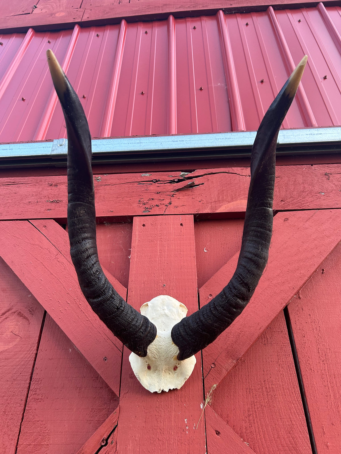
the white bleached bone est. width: 124 mm
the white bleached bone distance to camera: 574 mm
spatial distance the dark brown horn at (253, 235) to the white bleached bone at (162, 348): 275 mm
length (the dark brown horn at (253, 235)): 492 mm
